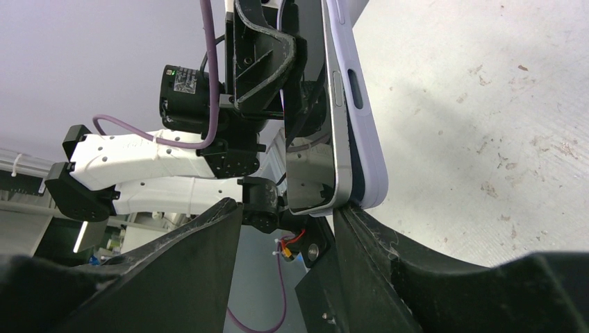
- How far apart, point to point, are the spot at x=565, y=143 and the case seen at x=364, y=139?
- The distance separating the spot at x=565, y=143 and the case seen at x=364, y=139 is roughly 26.8 cm.
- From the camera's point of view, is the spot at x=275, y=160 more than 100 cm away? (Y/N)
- N
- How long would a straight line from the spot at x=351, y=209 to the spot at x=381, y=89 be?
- The real-world distance between the spot at x=351, y=209 and the spot at x=381, y=89 is approximately 44.6 cm.
